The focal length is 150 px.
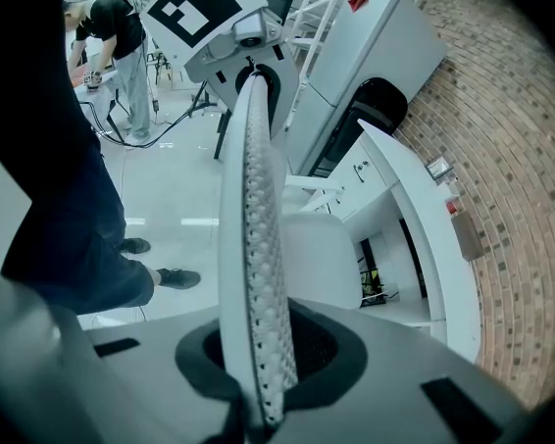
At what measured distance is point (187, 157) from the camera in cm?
105.4

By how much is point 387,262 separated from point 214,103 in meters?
2.295

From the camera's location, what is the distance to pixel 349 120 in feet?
2.443

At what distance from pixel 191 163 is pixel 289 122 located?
976mm

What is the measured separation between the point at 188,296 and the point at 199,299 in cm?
6.0

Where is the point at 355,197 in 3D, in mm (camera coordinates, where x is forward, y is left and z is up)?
(664, -375, 119)

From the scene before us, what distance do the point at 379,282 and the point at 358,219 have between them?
0.618 meters

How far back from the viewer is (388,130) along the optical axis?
2.611ft

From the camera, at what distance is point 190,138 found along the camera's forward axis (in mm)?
1161

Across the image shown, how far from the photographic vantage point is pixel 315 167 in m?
1.063

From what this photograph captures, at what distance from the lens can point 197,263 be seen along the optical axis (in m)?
0.743

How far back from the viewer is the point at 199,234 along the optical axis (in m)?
0.818

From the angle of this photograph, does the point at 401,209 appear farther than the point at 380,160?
No

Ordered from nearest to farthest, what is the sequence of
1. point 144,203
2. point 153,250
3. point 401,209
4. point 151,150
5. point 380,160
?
point 401,209 < point 380,160 < point 153,250 < point 144,203 < point 151,150

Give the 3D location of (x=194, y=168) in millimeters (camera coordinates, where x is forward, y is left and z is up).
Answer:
(1025, 642, 425)

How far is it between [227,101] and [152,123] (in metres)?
1.865

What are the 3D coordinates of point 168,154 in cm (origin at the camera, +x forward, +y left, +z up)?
(101.2, 91.5, 57.8)

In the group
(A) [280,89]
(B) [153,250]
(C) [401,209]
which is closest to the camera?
(A) [280,89]

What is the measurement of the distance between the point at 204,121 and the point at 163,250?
142.8cm

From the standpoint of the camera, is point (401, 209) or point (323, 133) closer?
point (401, 209)

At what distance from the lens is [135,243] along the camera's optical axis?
631mm

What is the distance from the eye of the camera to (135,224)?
70.9 cm
